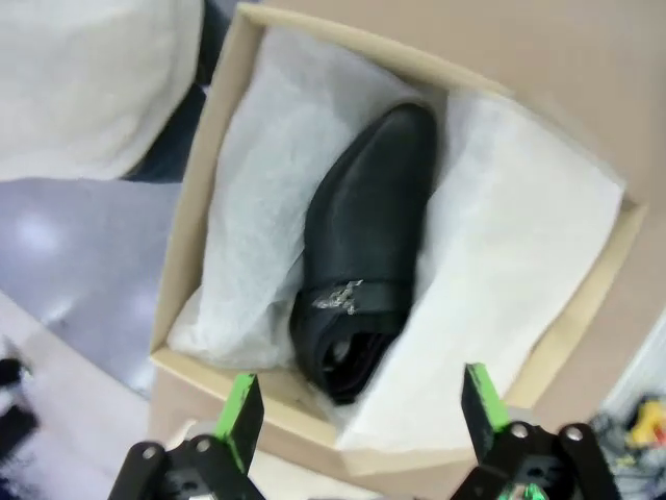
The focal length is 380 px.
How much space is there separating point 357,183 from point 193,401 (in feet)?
1.357

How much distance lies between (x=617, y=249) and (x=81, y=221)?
2031 millimetres

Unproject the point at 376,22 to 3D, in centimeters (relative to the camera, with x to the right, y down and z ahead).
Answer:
(4.4, -23.9, 32.4)

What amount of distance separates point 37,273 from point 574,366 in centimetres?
248.2

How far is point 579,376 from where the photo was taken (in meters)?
0.401

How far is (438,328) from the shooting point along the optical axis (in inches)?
11.43

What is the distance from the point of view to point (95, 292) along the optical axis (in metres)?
1.701

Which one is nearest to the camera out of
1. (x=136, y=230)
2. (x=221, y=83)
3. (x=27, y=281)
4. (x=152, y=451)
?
(x=152, y=451)

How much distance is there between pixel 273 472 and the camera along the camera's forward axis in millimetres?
482

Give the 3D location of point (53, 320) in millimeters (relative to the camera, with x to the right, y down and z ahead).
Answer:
(-1707, 366, 1845)

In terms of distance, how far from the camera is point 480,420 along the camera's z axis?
0.108 meters

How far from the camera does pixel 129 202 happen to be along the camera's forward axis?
151.9 centimetres

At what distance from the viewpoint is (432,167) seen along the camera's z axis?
297 millimetres

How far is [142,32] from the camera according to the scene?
0.334 meters

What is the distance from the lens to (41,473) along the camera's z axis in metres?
2.555

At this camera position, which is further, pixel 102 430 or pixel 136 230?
pixel 102 430

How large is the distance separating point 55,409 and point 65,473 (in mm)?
974

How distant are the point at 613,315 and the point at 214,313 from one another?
0.459 metres

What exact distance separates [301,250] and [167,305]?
0.472 feet

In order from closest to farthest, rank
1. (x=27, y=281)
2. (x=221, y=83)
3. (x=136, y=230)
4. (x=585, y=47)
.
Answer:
(x=221, y=83) → (x=585, y=47) → (x=136, y=230) → (x=27, y=281)

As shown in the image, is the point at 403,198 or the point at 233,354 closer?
the point at 403,198

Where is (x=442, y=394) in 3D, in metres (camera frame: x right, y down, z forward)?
(0.110, 0.132, 0.347)

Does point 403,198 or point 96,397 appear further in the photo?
point 96,397
